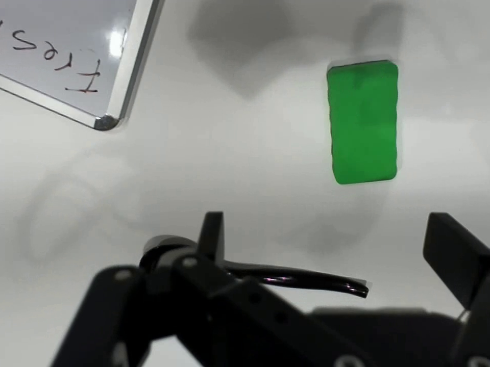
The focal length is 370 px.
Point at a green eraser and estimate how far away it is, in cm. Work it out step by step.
Location: (362, 83)
Edges: (362, 64), (368, 181)
Size in pixels = sqrt((368 - 362)^2 + (181 - 64)^2) = 117 px
True size ≈ 10.3 cm
Distance = focal length * true size / size in pixels = 370 * 10.3 / 117 = 32.6 cm
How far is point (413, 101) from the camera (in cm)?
32.7
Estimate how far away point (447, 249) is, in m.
0.141
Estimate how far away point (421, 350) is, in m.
0.083
